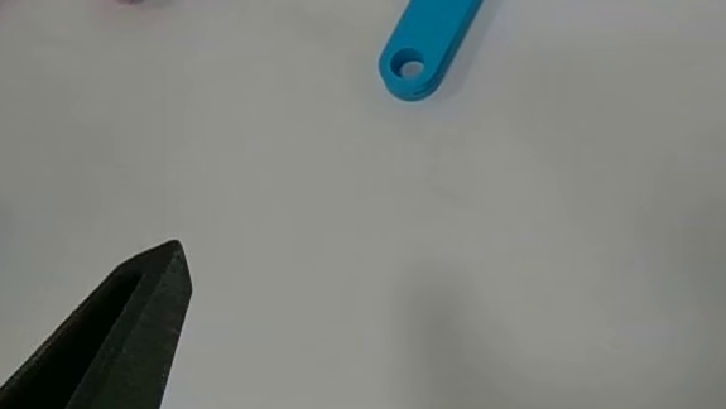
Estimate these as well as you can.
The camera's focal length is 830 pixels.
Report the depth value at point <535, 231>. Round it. About 22 cm.
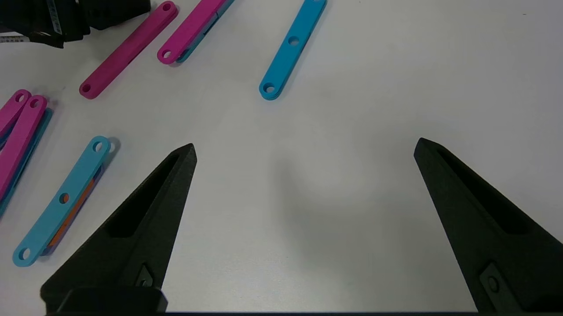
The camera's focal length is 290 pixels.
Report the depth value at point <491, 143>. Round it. About 21 cm.
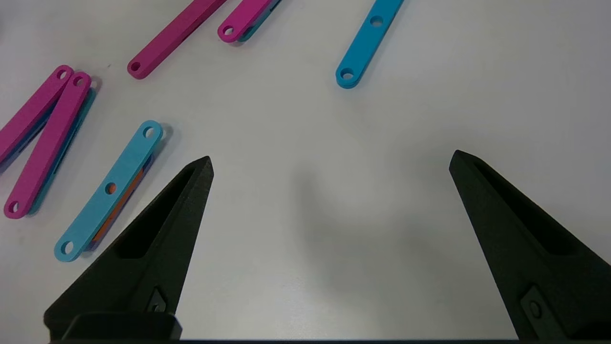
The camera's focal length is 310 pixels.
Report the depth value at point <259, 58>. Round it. About 25 cm.
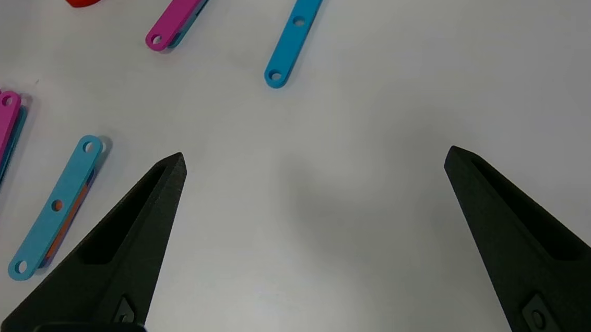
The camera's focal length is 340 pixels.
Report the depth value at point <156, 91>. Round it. About 28 cm.
